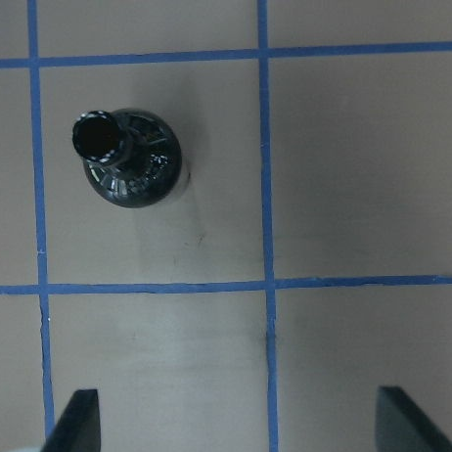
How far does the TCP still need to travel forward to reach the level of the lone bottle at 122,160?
9.0 cm.
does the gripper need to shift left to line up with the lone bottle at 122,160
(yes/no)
Yes.
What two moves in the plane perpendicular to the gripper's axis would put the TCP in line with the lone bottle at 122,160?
Left: 5.3 cm and up: 8.9 cm.
